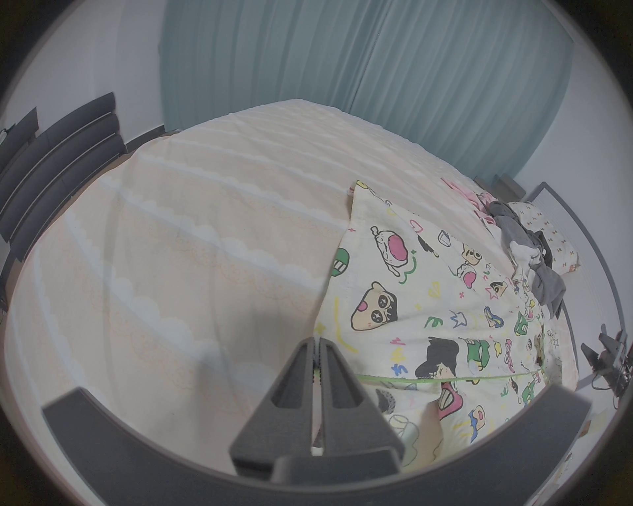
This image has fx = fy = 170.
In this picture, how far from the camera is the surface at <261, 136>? 28.5 cm.
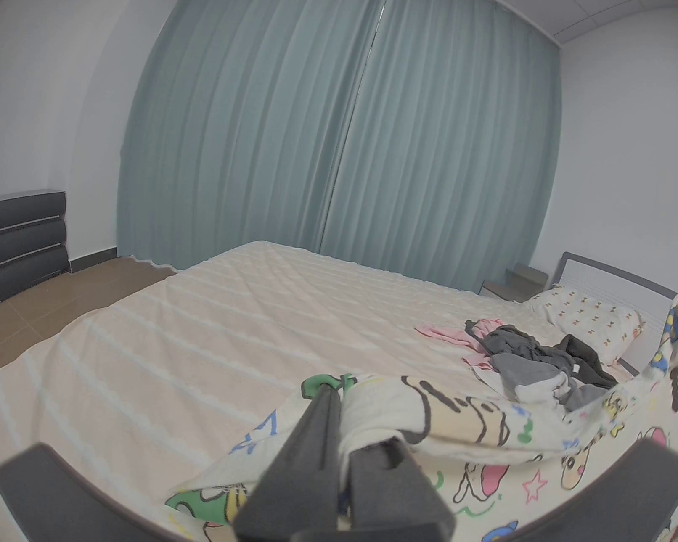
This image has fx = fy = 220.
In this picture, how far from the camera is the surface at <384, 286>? 89.2 cm.
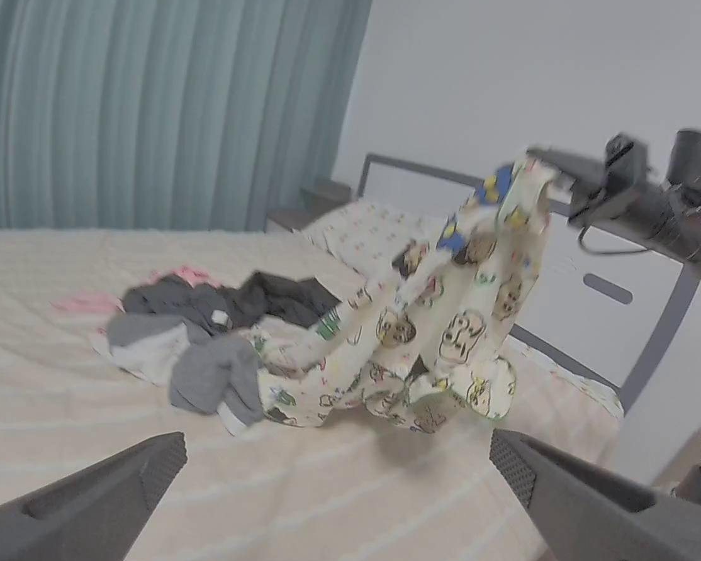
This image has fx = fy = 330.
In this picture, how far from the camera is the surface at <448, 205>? 125.4 cm.
